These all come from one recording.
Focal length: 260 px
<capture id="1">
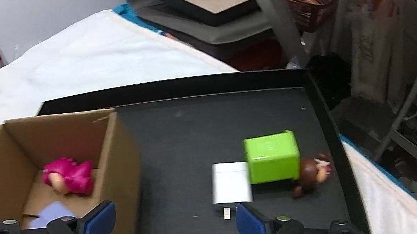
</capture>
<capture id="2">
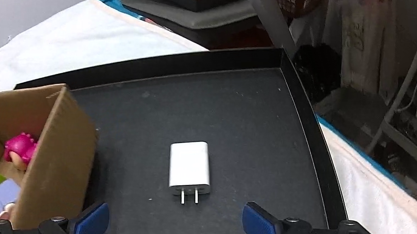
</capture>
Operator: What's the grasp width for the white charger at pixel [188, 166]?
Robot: I'd put it at 3.7 cm.
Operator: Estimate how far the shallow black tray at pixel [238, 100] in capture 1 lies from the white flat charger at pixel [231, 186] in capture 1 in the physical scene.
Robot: I'd say 14.3 cm.
